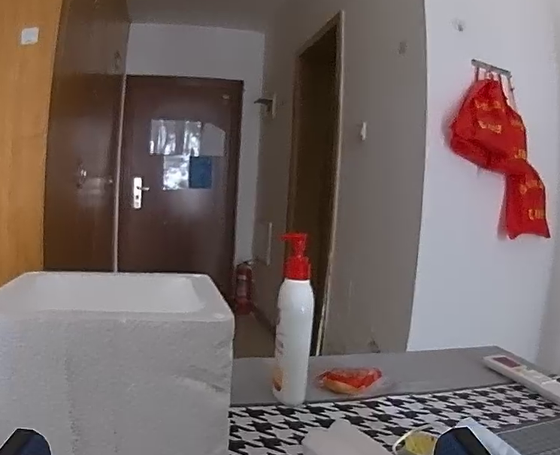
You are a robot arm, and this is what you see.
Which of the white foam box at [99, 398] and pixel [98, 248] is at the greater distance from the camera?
pixel [98, 248]
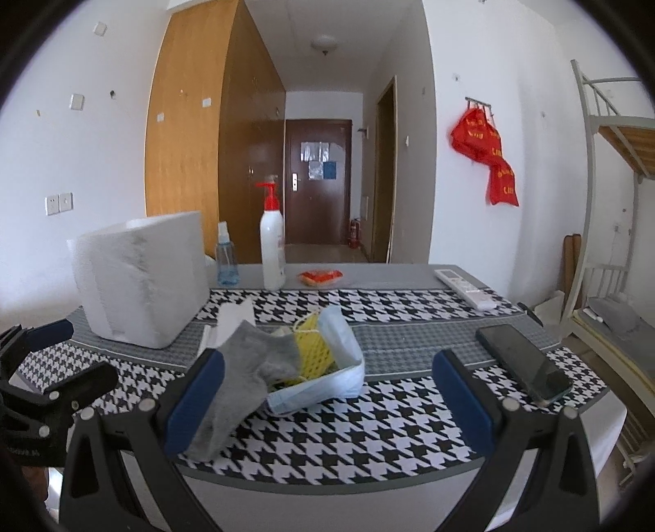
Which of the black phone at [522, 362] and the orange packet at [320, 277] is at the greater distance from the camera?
the orange packet
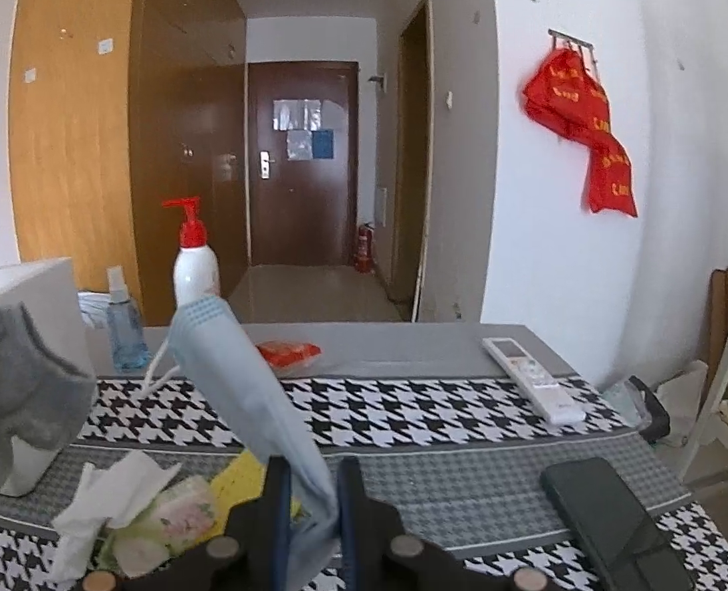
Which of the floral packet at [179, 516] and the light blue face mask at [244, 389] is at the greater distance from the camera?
the floral packet
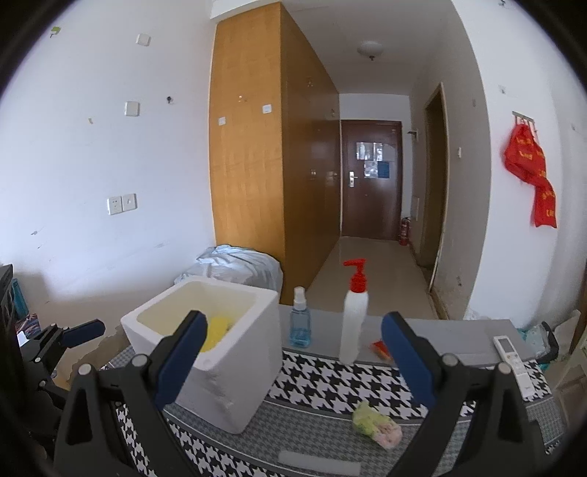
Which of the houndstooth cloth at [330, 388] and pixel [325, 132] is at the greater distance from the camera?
pixel [325, 132]
